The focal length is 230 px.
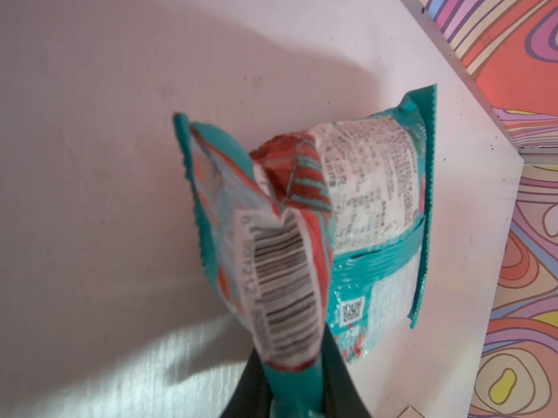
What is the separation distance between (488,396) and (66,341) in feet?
2.857

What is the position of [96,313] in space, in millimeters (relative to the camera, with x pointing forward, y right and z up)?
(75, -56, -30)

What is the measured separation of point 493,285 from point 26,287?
70.4 centimetres

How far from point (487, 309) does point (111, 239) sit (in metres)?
0.683

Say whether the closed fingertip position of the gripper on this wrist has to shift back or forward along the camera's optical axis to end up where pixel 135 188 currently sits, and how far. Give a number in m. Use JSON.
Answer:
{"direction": "back", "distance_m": 0.021}

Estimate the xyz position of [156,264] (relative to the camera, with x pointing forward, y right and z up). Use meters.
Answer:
(0.082, -0.042, -0.018)

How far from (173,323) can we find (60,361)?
0.031 metres

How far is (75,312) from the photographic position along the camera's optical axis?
7.2 cm

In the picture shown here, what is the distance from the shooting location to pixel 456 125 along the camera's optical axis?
0.225 meters

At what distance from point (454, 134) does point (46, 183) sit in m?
0.296

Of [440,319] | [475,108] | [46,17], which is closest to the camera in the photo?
[46,17]

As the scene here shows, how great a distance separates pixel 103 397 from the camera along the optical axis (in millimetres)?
80

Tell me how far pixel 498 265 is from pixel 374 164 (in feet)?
2.026

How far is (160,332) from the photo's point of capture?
88mm

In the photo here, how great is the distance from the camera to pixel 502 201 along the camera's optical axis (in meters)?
0.414

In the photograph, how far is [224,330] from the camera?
0.339 feet

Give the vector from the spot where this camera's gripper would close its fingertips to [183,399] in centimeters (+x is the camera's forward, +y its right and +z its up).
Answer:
(0.1, -4.3, -2.3)

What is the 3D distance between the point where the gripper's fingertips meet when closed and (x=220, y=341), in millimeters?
31

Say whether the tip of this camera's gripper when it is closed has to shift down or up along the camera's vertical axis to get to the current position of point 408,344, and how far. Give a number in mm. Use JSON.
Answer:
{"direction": "down", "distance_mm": 81}

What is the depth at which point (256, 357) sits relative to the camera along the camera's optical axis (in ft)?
0.245

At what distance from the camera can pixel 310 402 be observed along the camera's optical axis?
61 mm

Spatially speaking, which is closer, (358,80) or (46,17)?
(46,17)

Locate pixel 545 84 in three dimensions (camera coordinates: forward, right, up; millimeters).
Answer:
(276, 336, 147)

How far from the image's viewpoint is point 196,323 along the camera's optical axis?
0.312ft

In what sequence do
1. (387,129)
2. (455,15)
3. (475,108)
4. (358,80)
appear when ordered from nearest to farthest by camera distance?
(387,129), (358,80), (455,15), (475,108)

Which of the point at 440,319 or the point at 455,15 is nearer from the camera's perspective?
the point at 455,15

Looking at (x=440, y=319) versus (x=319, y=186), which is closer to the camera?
(x=319, y=186)
